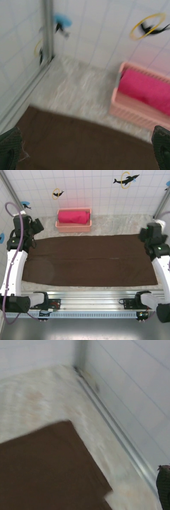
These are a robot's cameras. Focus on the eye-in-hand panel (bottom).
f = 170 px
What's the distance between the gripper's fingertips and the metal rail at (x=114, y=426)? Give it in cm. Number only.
43.9
